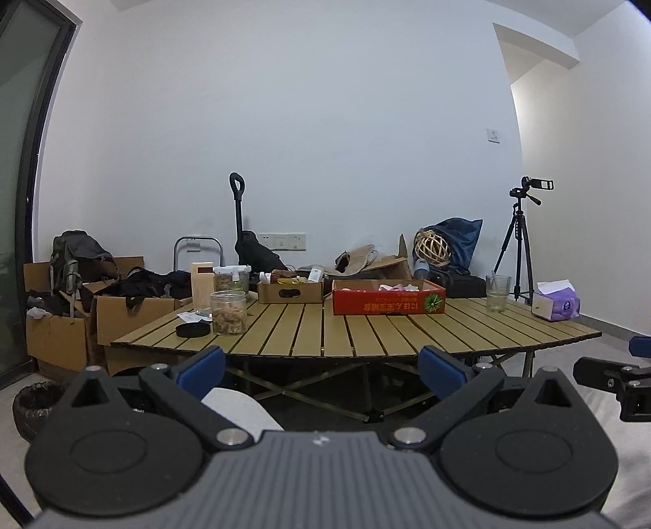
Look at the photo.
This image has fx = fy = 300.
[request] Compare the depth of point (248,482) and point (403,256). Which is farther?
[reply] I'd go with point (403,256).
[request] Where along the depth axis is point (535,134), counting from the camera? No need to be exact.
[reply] Point (535,134) sits about 2.3 m away.
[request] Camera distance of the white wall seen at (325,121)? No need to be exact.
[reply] Estimated at 1.5 m.
